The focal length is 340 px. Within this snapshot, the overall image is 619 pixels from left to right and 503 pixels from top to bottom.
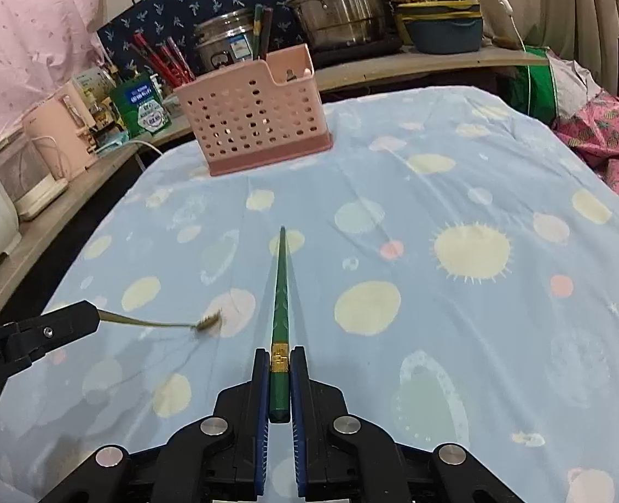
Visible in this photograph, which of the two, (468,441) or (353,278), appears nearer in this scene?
(468,441)

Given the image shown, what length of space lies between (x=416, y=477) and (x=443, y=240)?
218mm

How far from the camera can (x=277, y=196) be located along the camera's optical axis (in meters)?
0.369

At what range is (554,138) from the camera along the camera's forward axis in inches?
13.50

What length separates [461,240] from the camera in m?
0.248

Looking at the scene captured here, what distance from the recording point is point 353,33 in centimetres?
80.3

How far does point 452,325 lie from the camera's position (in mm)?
195

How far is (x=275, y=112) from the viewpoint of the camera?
0.415m

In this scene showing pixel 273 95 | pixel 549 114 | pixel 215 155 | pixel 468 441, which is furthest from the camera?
pixel 549 114

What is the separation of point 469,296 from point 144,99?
908mm

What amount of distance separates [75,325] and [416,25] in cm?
93.0

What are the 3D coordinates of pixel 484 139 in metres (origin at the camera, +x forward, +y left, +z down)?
(0.364, -0.217, -0.140)

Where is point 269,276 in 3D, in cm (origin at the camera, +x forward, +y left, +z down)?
(27.6, 3.3, 2.0)

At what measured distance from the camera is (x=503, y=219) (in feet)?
0.826

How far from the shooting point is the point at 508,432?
0.136 metres

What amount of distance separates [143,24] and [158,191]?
1115mm

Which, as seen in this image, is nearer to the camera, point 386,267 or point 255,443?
point 255,443

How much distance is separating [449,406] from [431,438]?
21 mm

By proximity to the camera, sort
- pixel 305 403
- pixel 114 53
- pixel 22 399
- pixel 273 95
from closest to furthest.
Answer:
pixel 305 403
pixel 22 399
pixel 273 95
pixel 114 53

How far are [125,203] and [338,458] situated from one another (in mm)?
553

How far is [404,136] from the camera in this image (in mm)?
414

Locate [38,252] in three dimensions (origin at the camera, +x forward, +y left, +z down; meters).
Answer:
(0.423, 0.439, -0.008)

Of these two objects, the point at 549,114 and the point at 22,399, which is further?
the point at 549,114
